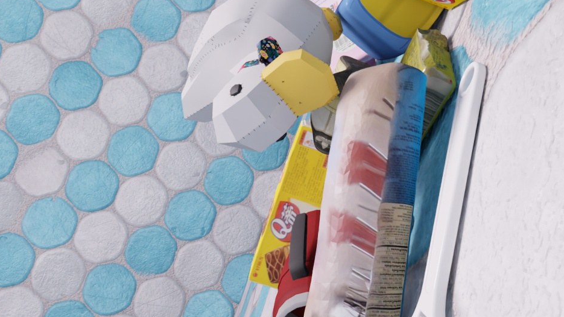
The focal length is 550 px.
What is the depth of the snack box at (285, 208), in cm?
78.3
